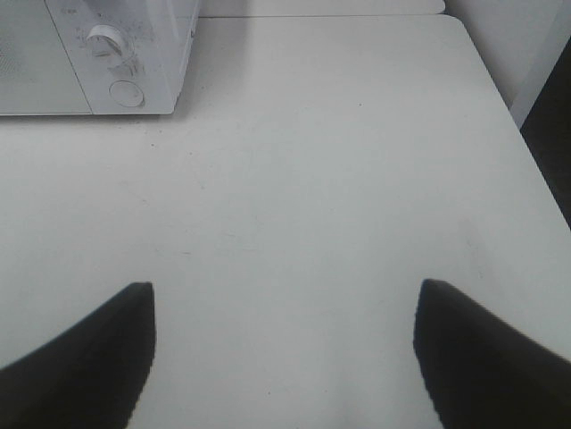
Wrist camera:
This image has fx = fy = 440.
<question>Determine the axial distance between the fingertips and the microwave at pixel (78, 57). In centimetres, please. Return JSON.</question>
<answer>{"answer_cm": 38}</answer>
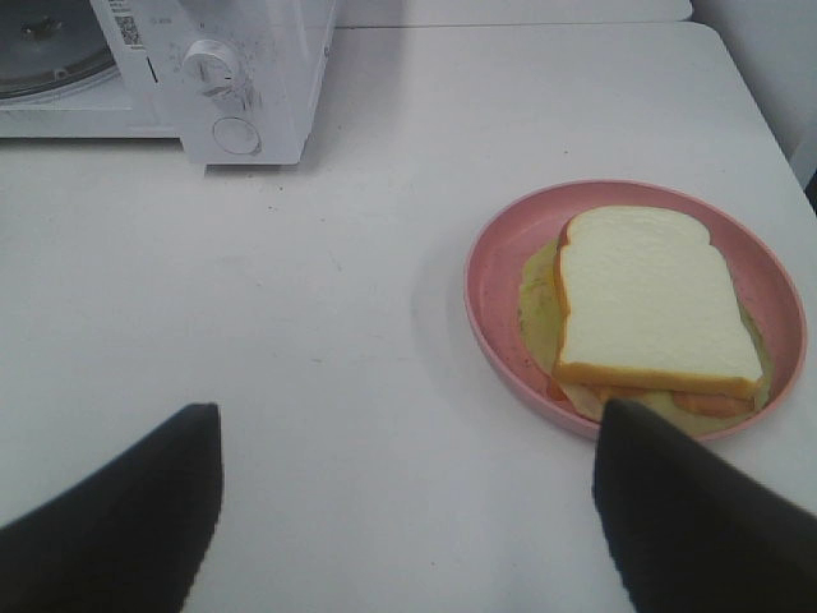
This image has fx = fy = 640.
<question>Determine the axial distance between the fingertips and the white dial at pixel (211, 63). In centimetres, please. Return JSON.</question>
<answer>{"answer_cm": 36}</answer>
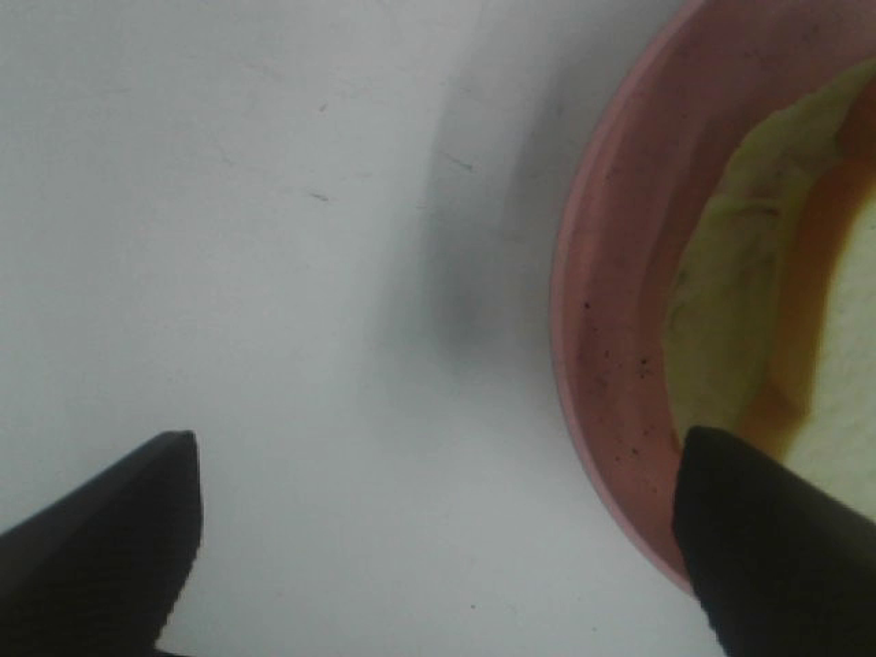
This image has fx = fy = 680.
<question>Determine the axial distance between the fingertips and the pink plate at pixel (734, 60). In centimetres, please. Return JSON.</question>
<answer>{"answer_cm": 10}</answer>
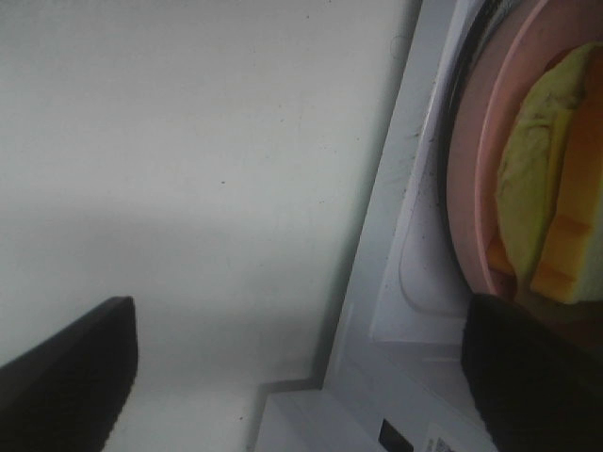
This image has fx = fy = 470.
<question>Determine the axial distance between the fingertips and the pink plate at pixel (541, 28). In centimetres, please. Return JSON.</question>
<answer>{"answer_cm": 16}</answer>
